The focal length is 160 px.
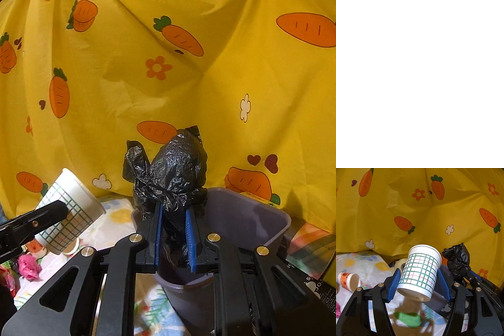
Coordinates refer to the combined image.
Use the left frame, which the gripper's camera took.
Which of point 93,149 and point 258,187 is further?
point 93,149

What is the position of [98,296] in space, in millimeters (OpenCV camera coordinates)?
(-34, 61, 51)

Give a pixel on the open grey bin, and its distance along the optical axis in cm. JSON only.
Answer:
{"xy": [252, 214], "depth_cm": 28.3}

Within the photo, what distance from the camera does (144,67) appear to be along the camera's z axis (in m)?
0.426

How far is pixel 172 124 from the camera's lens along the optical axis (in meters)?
0.522

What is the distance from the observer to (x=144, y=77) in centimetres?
45.0

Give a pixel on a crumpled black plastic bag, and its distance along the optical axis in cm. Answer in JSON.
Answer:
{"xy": [174, 168], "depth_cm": 11.7}

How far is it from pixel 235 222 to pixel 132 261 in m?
0.331

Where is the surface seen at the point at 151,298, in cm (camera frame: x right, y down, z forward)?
(-2.8, 19.9, 18.4)

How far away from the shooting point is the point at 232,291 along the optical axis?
0.042 m

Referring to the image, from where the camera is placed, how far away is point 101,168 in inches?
18.42

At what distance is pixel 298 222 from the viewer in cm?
26.0

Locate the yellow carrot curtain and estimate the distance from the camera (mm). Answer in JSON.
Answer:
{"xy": [174, 77], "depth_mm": 455}

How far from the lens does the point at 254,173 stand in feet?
1.253

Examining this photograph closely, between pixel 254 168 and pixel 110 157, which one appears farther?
pixel 110 157

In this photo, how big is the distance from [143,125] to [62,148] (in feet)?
0.889

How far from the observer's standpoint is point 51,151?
402mm

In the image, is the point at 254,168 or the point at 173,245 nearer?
the point at 173,245

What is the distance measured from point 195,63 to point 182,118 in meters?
0.196

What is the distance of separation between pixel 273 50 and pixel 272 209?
321mm
